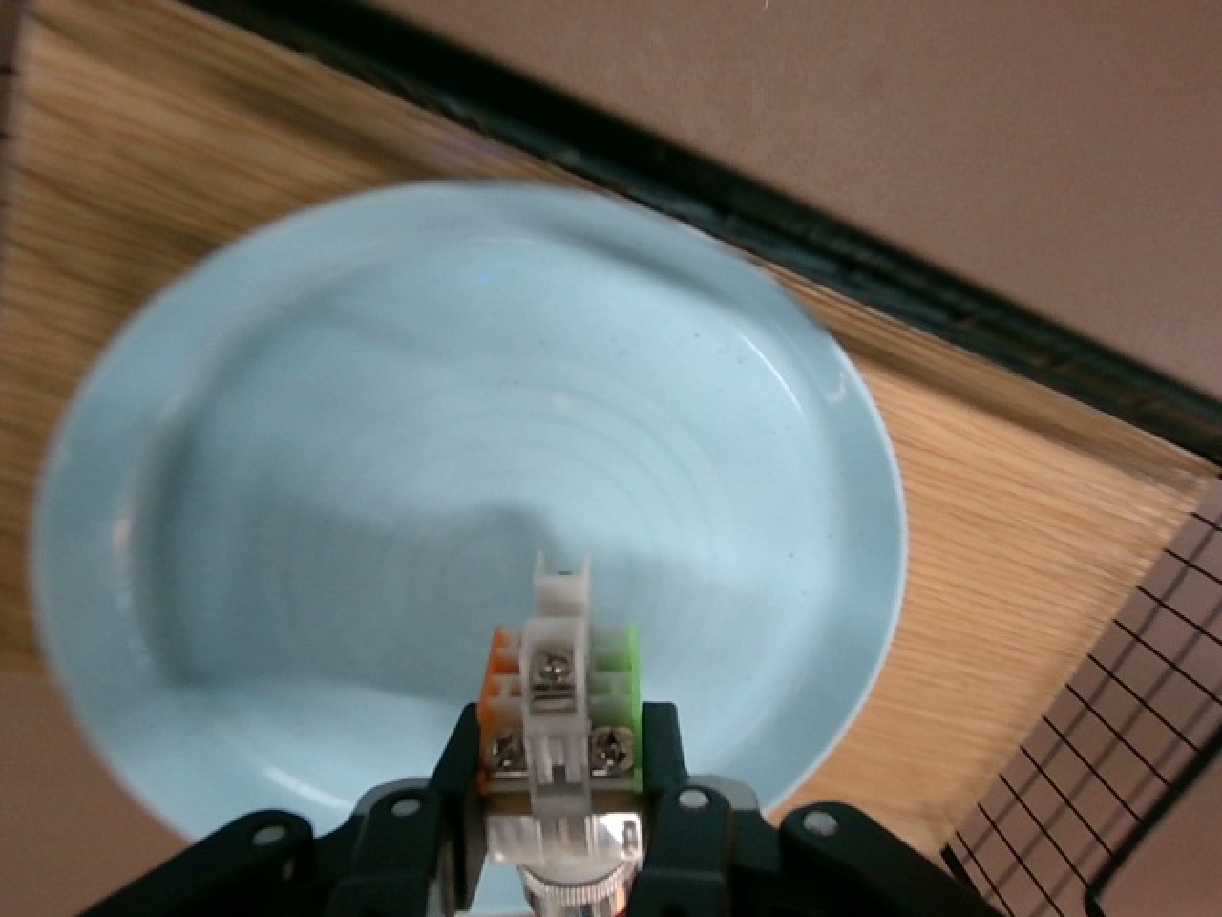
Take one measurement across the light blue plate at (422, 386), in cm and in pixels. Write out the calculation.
True size ≈ 17.8 cm
Edges: (37, 526), (898, 478)
Size in pixels = sqrt((898 - 37)^2 + (526 - 478)^2) = 862 px
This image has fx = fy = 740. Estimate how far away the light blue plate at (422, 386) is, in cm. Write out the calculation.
Depth = focal length * true size / size in pixels = 740 * 17.8 / 862 = 15.3 cm
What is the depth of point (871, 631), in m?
0.18
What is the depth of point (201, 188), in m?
0.14
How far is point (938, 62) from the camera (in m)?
0.30
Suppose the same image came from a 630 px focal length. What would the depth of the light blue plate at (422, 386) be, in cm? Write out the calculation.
Depth = focal length * true size / size in pixels = 630 * 17.8 / 862 = 13.0 cm
